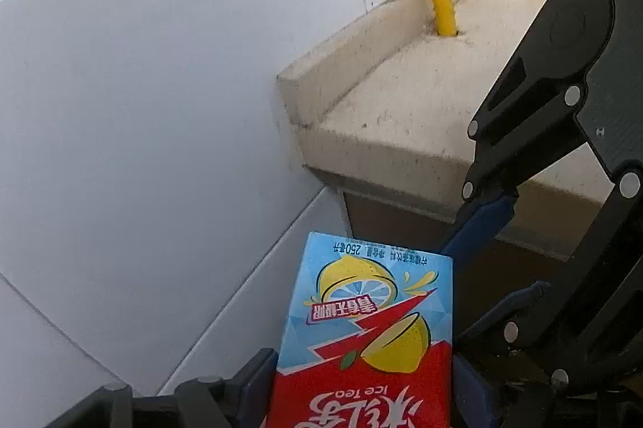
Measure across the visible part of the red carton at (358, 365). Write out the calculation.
Physical size ≈ 4.8 cm
Edges: (279, 359), (449, 373)
Apparent size = √((449 - 279)² + (373 - 359)²) = 171 px
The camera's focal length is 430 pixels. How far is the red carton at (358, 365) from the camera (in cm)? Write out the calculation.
Depth = focal length · physical size / apparent size = 430 · 4.8 / 171 = 12.1 cm
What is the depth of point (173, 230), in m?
0.20
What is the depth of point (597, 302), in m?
0.10
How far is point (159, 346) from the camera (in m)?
0.21
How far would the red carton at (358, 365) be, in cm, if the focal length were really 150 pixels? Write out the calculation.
Depth = focal length · physical size / apparent size = 150 · 4.8 / 171 = 4.2 cm
